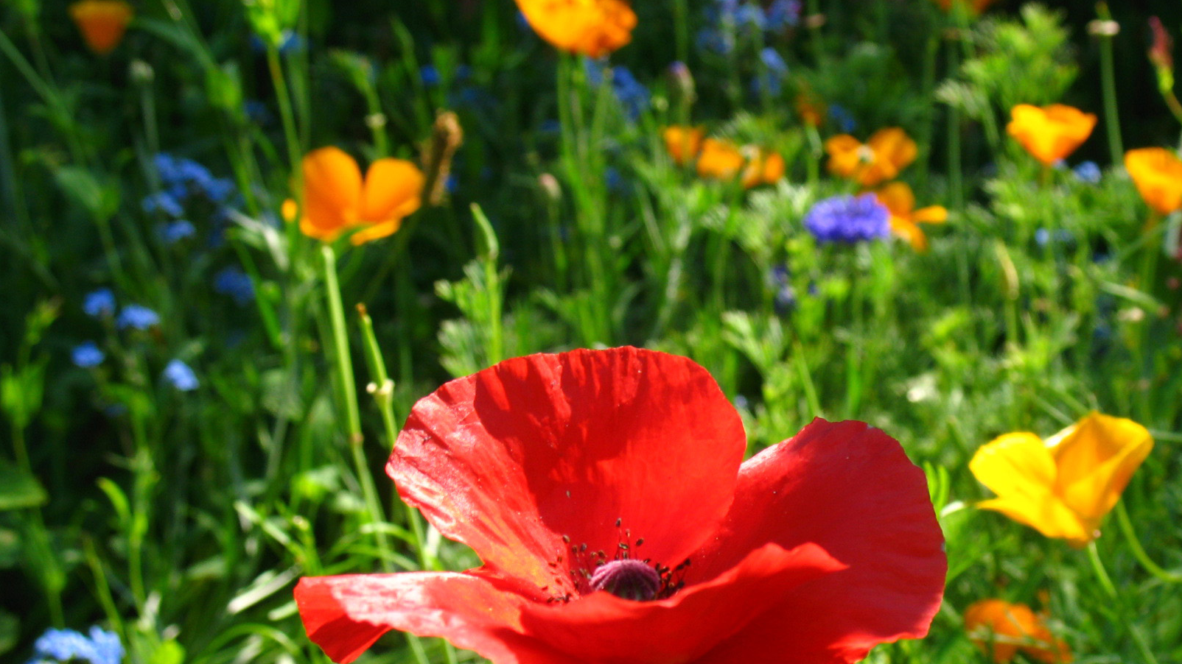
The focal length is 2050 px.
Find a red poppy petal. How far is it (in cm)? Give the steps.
Location: (572, 458)
Opposite edges: (387, 471), (743, 447)
Span in pixels = sqrt((743 - 387)**2 + (471 - 447)**2) = 357 px
Real span ~ 4.2 cm
Depth = focal length * real span / span in pixels = 2050 * 4.2 / 357 = 24.1 cm
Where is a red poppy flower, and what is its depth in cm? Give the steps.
Location: (648, 538)
Opposite edges: (306, 578), (944, 563)
Span in pixels = sqrt((944 - 306)**2 + (578 - 563)**2) = 638 px
Real span ~ 7.2 cm
Depth = focal length * real span / span in pixels = 2050 * 7.2 / 638 = 23.1 cm
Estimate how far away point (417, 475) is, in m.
0.231
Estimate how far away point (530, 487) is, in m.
0.242
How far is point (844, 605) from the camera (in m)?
0.223
